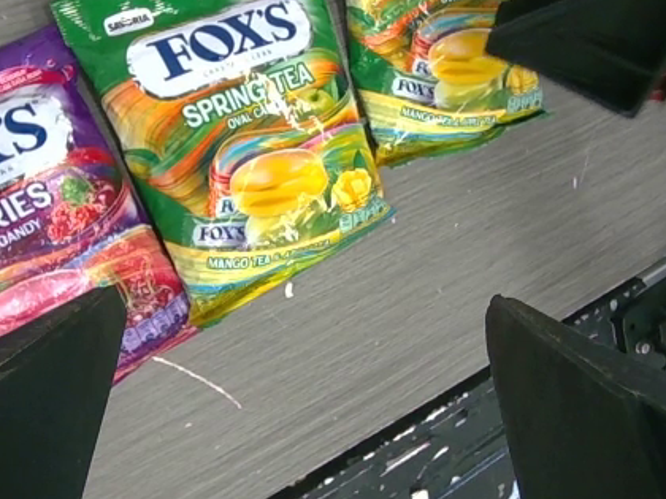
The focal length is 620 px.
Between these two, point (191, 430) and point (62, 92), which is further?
point (191, 430)

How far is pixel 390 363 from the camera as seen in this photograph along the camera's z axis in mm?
403

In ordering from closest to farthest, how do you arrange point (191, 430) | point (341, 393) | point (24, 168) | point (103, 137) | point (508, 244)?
point (24, 168)
point (103, 137)
point (191, 430)
point (341, 393)
point (508, 244)

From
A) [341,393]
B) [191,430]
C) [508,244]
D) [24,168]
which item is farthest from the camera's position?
[508,244]

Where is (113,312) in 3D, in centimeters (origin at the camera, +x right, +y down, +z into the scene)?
(-5.0, 1.5, 14.1)

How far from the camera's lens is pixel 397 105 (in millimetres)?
350

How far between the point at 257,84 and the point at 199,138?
0.042 meters

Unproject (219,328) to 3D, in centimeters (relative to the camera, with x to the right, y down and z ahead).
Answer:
(-6.3, 4.4, 34.3)

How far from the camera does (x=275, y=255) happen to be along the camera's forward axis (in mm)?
316

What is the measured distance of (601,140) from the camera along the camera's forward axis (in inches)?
18.28

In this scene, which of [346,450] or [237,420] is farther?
[346,450]

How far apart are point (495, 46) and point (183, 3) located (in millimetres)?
154

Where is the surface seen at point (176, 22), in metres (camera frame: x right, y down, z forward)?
(-0.074, -0.108, 0.289)

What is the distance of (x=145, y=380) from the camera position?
328 millimetres

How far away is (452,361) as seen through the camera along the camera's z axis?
42.8cm

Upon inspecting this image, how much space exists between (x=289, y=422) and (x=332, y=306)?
7.4 centimetres

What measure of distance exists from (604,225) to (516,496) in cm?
21.6

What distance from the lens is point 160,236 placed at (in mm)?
310

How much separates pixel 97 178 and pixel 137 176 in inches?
0.94

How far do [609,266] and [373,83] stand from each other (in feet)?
0.863

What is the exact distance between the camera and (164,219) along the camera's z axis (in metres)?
0.299

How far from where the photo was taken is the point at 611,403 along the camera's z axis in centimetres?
9.0
